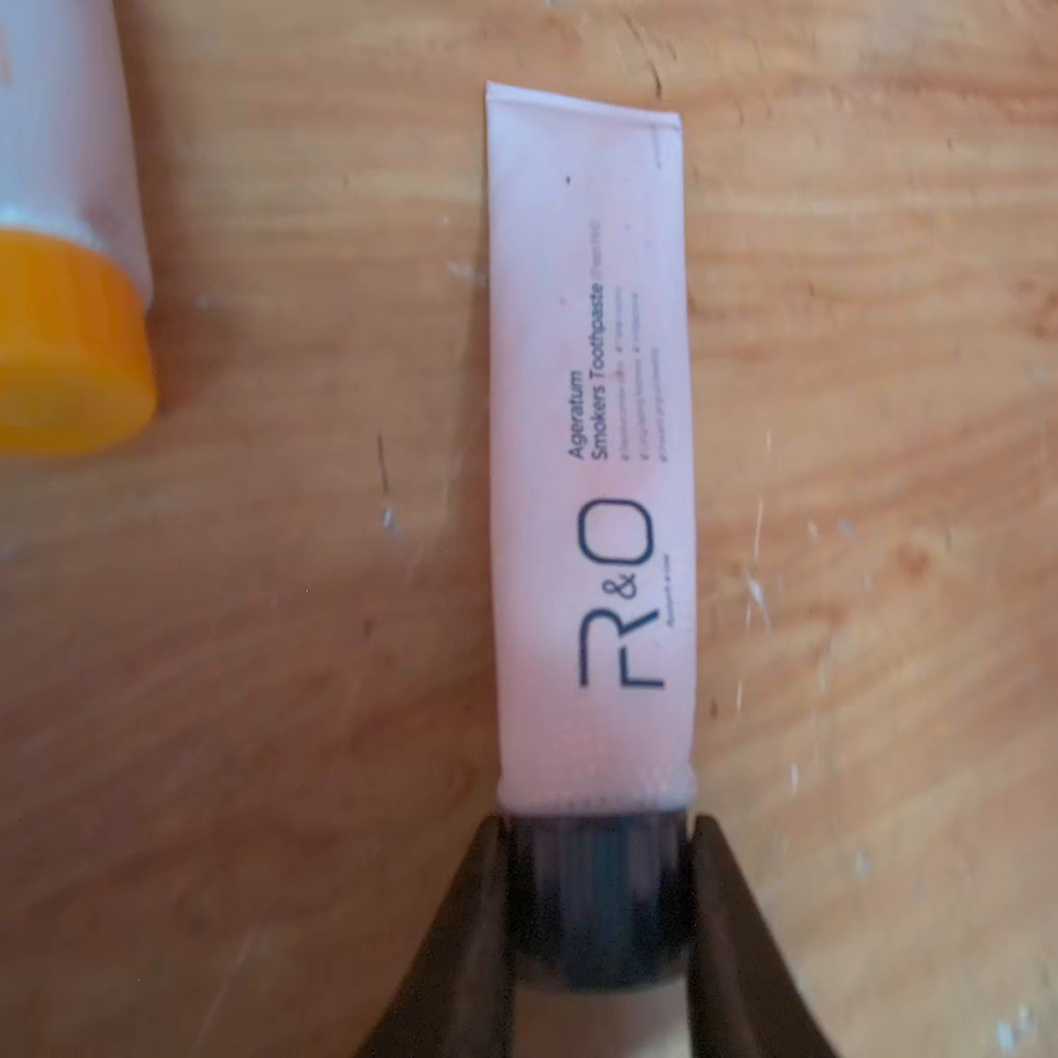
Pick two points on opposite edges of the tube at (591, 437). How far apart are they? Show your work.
True size ≈ 16.6 cm
Edges: (587, 101), (599, 988)
Size in pixels = sqrt((599 - 587)^2 + (988 - 101)^2) = 887 px
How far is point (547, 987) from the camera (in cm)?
6.4
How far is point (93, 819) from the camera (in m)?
0.089
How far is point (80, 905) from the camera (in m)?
0.086
